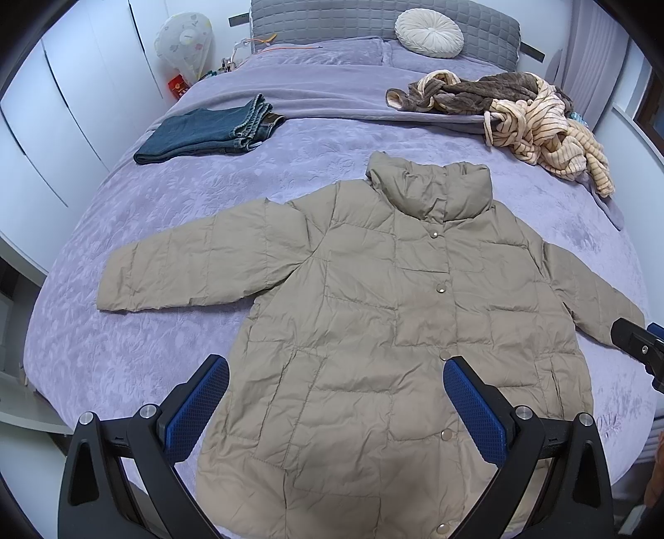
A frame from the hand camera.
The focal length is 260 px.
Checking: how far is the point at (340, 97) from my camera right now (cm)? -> 60.8 cm
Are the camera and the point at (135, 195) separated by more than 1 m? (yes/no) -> no
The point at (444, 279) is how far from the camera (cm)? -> 35.1 cm
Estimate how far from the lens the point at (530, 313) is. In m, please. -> 0.309 m
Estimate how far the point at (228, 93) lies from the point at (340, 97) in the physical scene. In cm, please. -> 38.0 cm
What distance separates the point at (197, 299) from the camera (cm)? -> 33.9 cm
